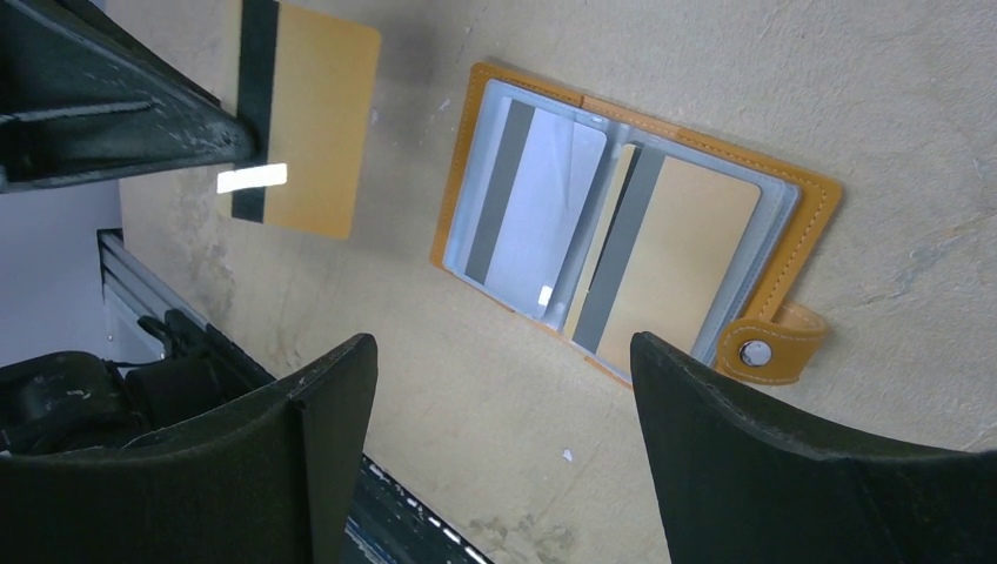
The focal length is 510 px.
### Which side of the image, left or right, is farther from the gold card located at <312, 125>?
Right.

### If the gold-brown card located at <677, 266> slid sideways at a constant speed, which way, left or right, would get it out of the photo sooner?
Right.

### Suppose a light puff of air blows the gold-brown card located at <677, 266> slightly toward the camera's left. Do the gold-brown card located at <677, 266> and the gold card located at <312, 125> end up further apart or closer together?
Closer together.

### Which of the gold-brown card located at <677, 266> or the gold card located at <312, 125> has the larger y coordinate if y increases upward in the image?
The gold card.

